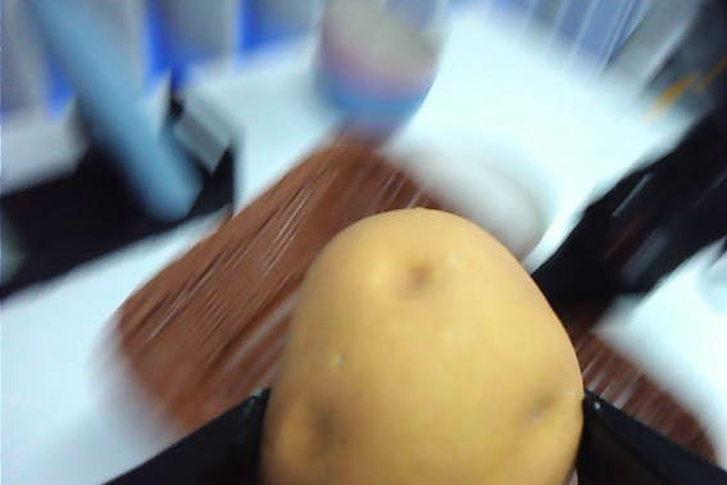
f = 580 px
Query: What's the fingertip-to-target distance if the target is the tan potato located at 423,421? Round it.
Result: Estimated at 0.04 meters.
